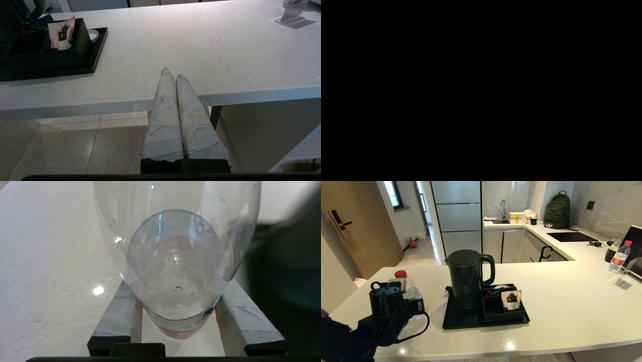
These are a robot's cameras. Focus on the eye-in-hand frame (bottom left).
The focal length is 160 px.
The spot at (40, 210) lies at roughly 38.1 cm from the camera.
Looking through the camera, the spot at (14, 285) is about 28.3 cm away.
When the spot at (78, 344) and the spot at (110, 284) are compared by distance to the camera, the closer is the spot at (78, 344).
The depth of the spot at (92, 279) is 27.6 cm.
